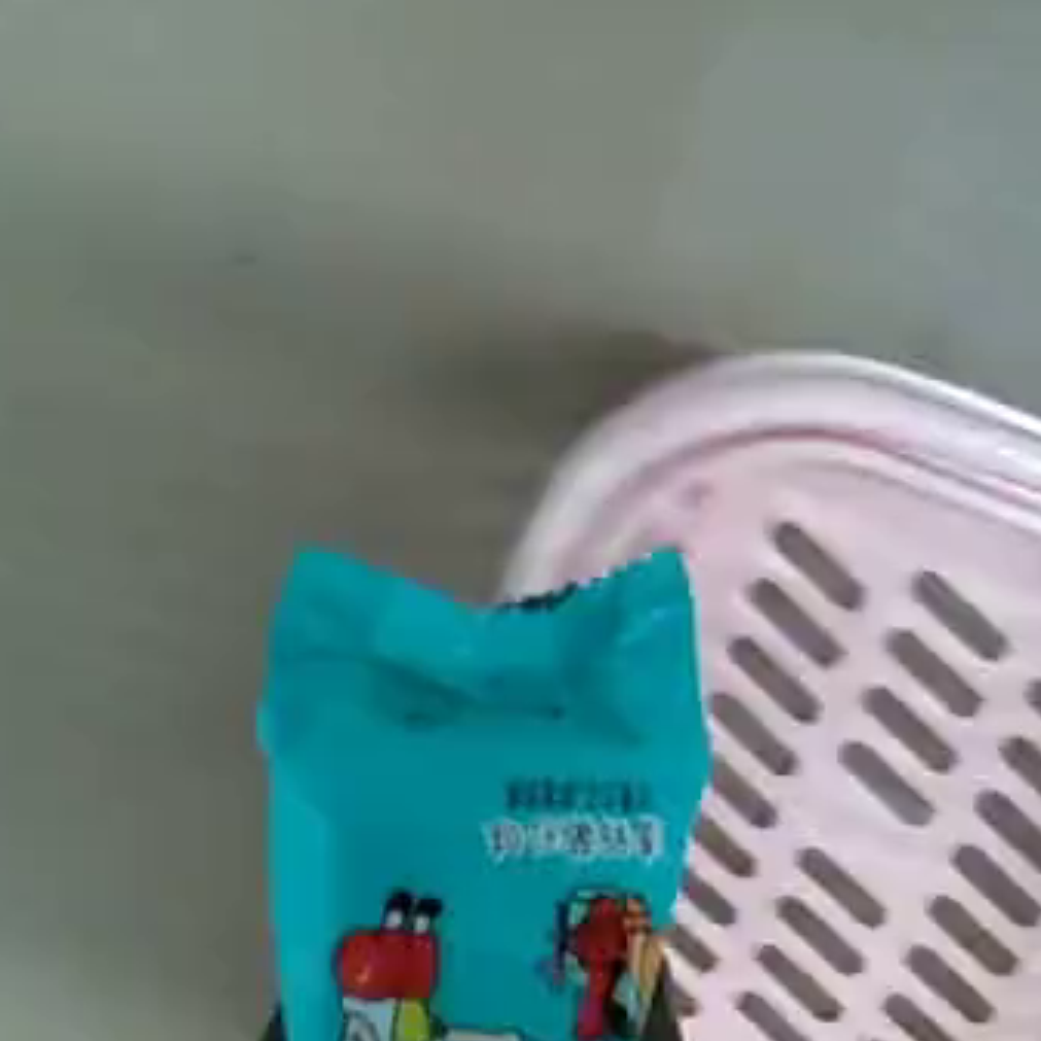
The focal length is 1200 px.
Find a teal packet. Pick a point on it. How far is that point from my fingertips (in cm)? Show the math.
Where the fingertips would meet: pixel (491, 1001), depth ≈ 15.6 cm
Teal packet: pixel (486, 770), depth ≈ 12.2 cm
Ahead = object depth - fingertip depth = 12.2 - 15.6 = -3.4 cm
Right of the fingertips ≈ 0.1 cm
Down from the fingertips ≈ -3.6 cm
Straight-line distance = √(ahead² + right² + down²) = √((-3.4)² + 0.1² + (-3.6)²) = 5.0 cm
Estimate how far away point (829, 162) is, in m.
0.312
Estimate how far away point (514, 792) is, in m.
0.121
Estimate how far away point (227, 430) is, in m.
0.366
